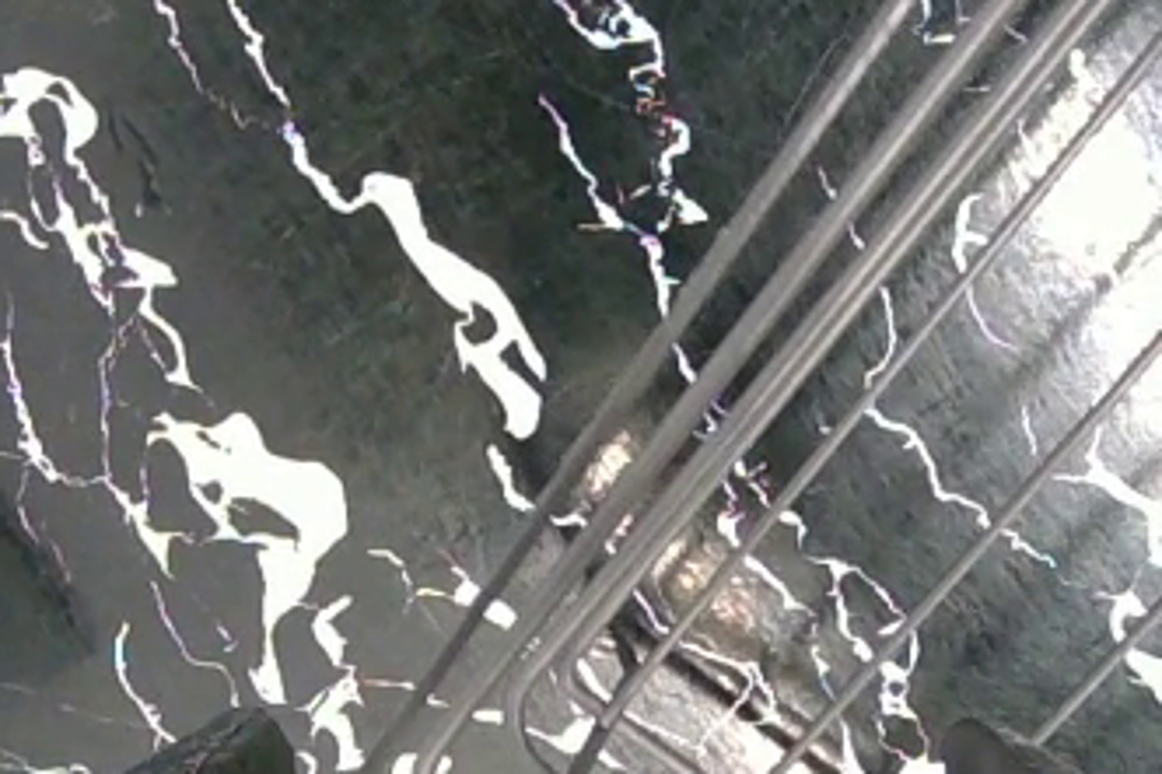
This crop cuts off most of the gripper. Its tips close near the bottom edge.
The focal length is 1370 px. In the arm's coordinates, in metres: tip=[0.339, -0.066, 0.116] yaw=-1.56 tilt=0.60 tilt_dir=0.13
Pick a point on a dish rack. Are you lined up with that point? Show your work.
Dish rack: at (663, 712)
Where the gripper would land if it went straight down: (677, 524)
Error right in the image ≈ -0.002 m
Error up in the image ≈ -0.038 m
Image right, in the arm's axes = (cos(yaw), sin(yaw)) = (cos(-1.56), sin(-1.56)) = (0.011, -1.000)
Image up, in the arm's axes = (-sin(yaw), cos(yaw)) = (1.000, 0.011)
Move = error right × image right + error up × image up = -0.002 × (0.011, -1.000) + (-0.038) × (1.000, 0.011) = (-0.038, 0.002) m
Target = tip + move = (0.339, -0.066) + (-0.038, 0.002) = (0.301, -0.064) m
Distance to move = √((-0.038)² + 0.002²) = 0.038 m
Lined up (within 0.02 m)? 0.038 ≥ 0.02, so no
